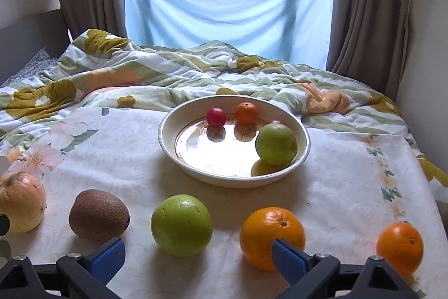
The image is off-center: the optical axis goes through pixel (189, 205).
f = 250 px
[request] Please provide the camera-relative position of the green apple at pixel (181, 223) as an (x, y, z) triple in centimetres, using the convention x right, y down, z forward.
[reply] [-1.2, 3.3, 19.9]
